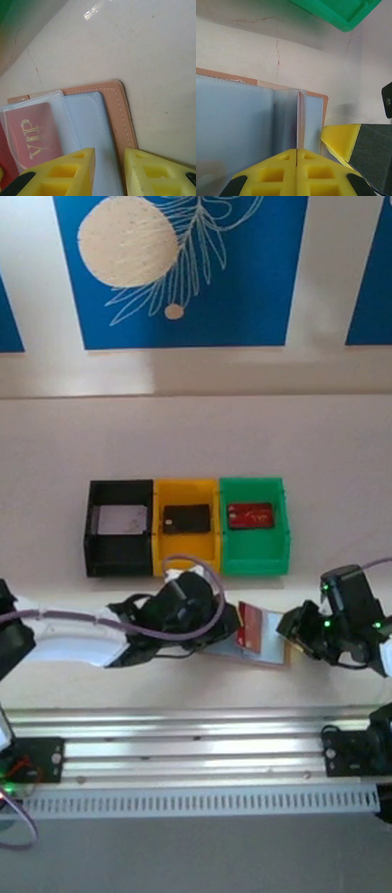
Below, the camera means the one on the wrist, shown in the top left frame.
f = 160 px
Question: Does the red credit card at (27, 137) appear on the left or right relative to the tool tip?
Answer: left

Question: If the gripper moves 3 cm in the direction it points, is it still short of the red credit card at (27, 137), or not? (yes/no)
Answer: no

